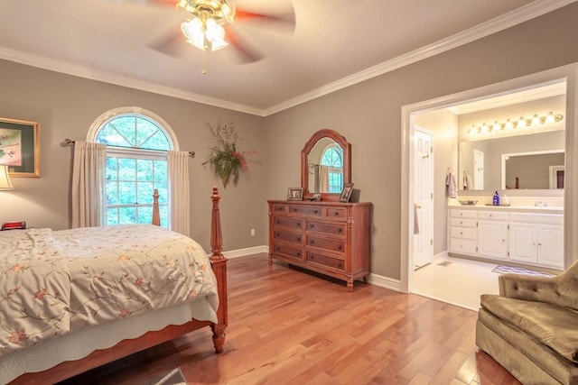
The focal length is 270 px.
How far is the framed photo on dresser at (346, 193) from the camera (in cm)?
360.4
